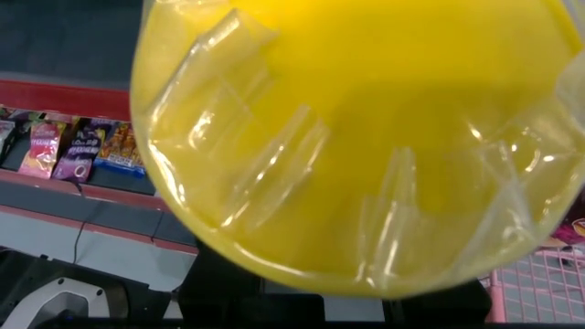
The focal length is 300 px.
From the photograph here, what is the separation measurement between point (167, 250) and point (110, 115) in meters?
0.945

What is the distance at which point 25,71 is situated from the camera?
1.238ft

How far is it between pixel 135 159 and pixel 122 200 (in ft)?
0.390

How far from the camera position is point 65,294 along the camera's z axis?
1.255 ft

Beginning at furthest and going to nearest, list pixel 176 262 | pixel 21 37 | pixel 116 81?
pixel 176 262 → pixel 21 37 → pixel 116 81

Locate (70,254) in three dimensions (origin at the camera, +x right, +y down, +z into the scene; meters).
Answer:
(-0.888, 0.362, 1.206)

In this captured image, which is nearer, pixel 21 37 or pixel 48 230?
pixel 21 37

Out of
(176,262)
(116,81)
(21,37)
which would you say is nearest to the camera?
(116,81)

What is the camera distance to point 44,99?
14.51 inches

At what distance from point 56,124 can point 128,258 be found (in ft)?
1.916

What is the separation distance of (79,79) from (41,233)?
124.8 cm

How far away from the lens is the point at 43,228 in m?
1.250

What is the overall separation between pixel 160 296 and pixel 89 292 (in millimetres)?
88

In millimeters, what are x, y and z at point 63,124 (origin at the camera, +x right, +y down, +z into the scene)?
(-652, -115, 856)

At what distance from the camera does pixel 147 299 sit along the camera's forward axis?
386 mm

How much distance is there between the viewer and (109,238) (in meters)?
1.215

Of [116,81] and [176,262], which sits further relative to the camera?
[176,262]

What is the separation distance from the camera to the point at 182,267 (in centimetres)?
114.8

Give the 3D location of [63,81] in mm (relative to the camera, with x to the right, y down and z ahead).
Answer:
(-271, -99, 355)

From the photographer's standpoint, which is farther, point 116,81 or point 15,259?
point 15,259

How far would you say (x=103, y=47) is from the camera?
380mm

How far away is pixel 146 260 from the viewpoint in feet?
3.842

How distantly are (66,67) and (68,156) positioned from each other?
1.904 ft
